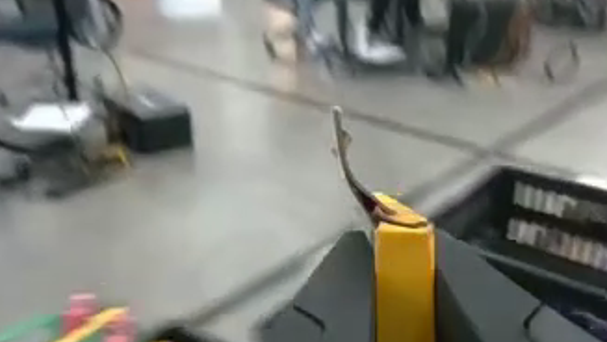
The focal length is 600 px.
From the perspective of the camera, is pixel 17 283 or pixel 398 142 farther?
pixel 398 142

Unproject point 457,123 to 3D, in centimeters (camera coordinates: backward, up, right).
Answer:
(-369.4, 29.7, 96.6)

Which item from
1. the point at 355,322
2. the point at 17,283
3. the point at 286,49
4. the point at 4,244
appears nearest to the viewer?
the point at 355,322

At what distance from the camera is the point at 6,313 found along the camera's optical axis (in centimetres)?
198.9

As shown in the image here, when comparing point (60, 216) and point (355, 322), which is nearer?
point (355, 322)

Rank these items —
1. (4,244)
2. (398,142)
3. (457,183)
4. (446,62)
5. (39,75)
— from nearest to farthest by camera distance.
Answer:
(4,244) → (457,183) → (398,142) → (39,75) → (446,62)

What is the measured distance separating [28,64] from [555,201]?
415.3cm

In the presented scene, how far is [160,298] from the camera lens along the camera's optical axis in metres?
2.052

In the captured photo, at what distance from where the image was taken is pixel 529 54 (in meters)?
5.178

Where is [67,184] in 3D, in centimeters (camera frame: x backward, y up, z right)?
(-287.5, -6.2, -109.1)

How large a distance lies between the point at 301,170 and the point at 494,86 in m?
2.140

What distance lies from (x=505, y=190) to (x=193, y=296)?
1.797 m

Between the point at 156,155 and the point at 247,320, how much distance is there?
154.2 centimetres

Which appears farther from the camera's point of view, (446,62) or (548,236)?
(446,62)

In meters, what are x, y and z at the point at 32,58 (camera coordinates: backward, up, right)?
(-3.952, 0.727, -1.736)

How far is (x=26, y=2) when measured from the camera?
3644mm

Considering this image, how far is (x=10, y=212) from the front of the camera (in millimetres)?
2639

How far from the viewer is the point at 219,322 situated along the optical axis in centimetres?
193.5

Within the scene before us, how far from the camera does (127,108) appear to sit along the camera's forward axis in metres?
3.390

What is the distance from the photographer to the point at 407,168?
3.094 m

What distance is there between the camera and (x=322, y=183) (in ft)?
9.513

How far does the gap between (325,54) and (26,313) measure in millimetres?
3630

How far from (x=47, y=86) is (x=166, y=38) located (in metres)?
1.837
